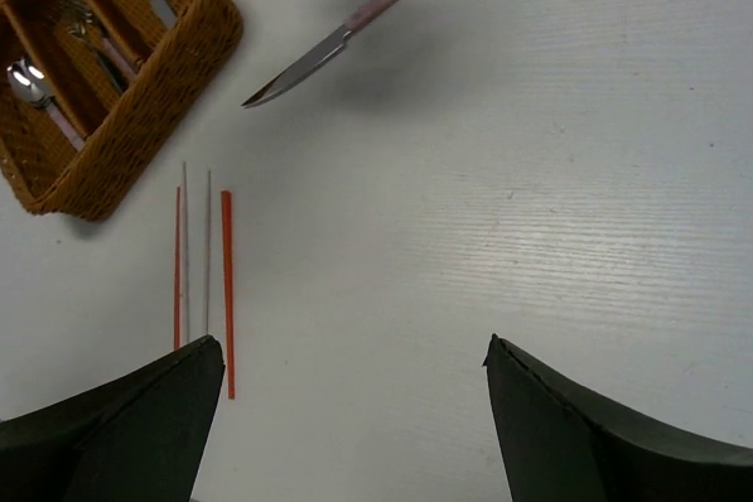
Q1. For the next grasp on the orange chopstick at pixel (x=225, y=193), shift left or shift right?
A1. It's left for the orange chopstick at pixel (x=225, y=193).

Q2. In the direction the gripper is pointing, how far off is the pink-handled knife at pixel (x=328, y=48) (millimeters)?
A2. 360 millimeters.

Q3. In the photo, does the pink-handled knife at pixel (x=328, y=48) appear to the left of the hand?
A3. Yes.

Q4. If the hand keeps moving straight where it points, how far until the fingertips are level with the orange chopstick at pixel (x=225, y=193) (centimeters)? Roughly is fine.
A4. About 28 centimeters, forward only.

